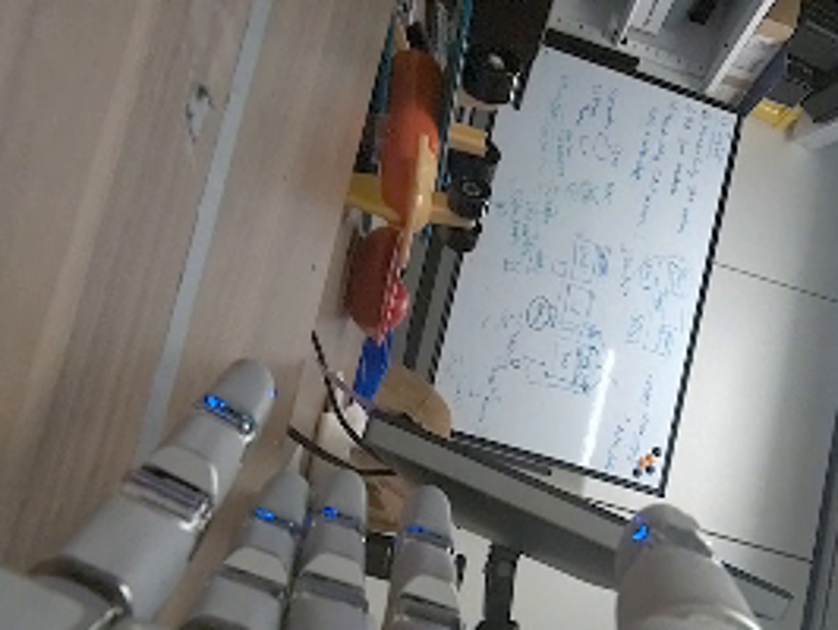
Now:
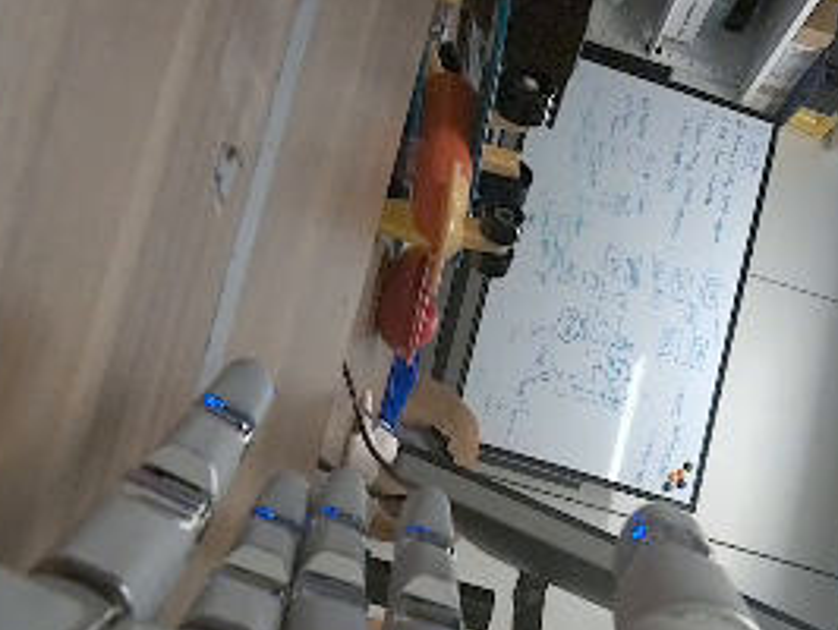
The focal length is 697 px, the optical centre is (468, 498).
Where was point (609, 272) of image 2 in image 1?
[577, 260]
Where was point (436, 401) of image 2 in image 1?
[407, 389]
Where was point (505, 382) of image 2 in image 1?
[476, 370]
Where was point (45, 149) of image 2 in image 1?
[22, 63]
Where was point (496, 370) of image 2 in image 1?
[467, 357]
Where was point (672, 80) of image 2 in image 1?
[639, 70]
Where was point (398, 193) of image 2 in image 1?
[365, 168]
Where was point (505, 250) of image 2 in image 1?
[473, 224]
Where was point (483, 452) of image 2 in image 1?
[456, 439]
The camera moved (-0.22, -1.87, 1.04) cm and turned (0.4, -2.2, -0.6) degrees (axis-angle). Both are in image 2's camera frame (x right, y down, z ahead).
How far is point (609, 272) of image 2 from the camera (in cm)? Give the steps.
In image 1: (577, 260)
Lens distortion: small, but non-square pixels can throw off triangulation
Estimated depth: about 209.2 cm
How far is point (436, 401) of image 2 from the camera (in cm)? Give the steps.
In image 1: (407, 389)
Lens distortion: small
Without the rotation = (407, 389) rotated by (-0.4, 2.2, 0.6) degrees = (435, 394)
Shift in y = 394 - 401 = -7 px, too small to triangulate
Estimated depth: about 196.9 cm
